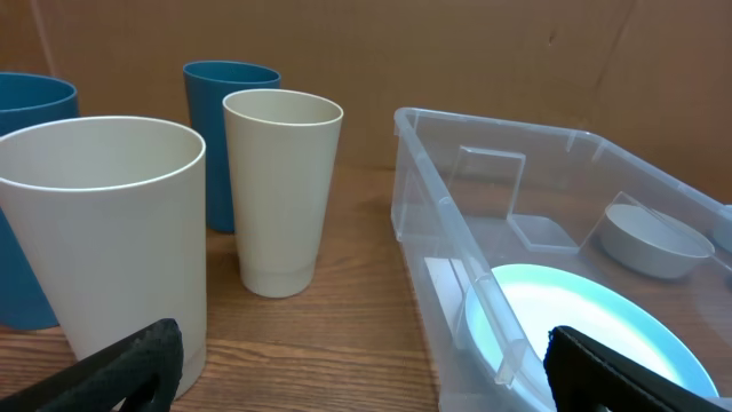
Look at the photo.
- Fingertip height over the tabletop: 7 inches.
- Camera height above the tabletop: 10 inches.
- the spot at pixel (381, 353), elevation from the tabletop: 0 inches.
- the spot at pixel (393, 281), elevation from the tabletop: 0 inches.
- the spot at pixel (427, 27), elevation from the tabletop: 9 inches.
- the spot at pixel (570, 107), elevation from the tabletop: 6 inches.
